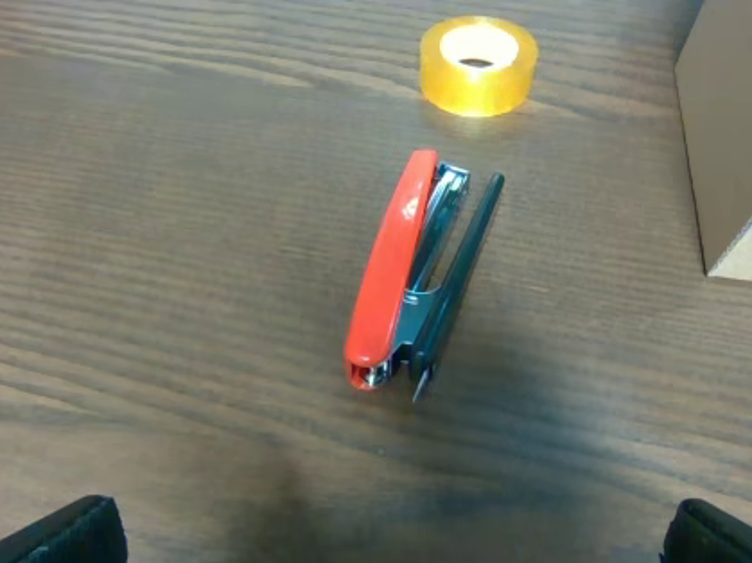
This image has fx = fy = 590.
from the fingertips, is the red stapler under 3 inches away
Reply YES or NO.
NO
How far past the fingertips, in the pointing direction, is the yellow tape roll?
about 9.5 inches
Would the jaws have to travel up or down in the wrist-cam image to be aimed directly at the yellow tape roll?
up
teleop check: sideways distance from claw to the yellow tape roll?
1.7 inches right
